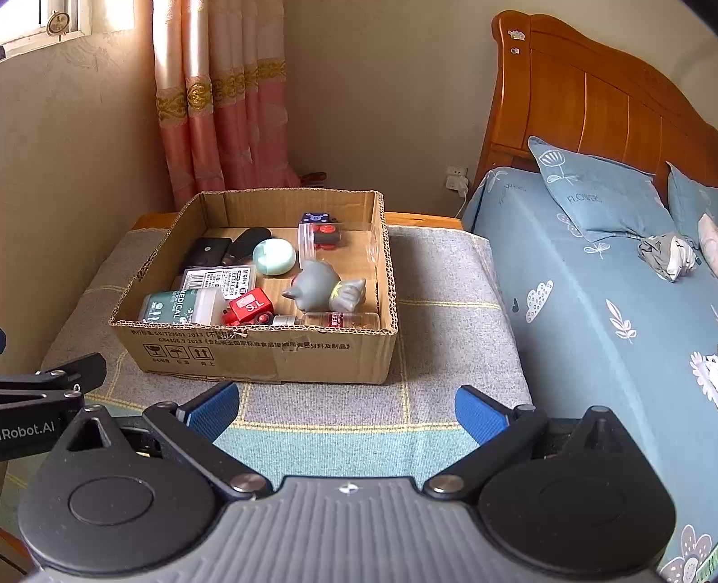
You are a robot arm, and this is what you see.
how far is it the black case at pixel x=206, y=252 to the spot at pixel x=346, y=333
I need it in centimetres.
24.6 centimetres.

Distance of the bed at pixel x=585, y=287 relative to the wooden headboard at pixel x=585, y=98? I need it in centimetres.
84.8 centimetres.

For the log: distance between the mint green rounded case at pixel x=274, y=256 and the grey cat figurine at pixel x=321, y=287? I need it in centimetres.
9.8 centimetres.

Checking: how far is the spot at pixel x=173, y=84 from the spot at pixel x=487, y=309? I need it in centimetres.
62.3 centimetres.

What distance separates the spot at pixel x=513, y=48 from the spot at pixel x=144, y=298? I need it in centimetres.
125.2 centimetres.

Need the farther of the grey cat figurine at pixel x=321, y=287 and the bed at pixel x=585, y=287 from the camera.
The bed.

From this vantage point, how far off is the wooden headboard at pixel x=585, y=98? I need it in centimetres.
89.1 centimetres.

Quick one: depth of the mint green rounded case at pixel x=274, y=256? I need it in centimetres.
38.0 centimetres.

